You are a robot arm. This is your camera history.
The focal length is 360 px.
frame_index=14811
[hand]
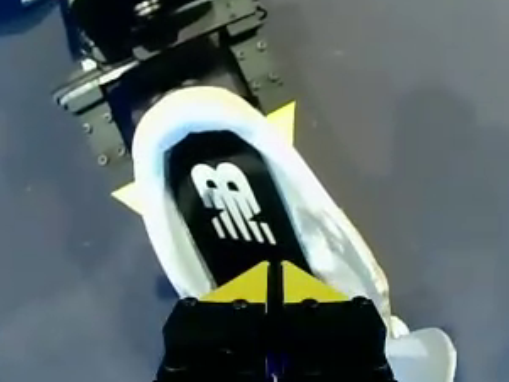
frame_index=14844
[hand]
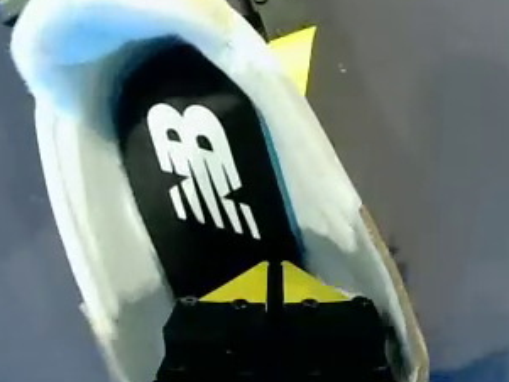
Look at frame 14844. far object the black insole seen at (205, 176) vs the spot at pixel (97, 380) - The spot at pixel (97, 380)
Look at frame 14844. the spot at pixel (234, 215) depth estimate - 13 centimetres
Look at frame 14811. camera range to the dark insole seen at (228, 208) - 21 centimetres
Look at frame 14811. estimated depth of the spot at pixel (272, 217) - 21 centimetres
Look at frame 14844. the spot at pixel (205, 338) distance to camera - 8 centimetres
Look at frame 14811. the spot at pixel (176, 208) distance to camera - 20 centimetres
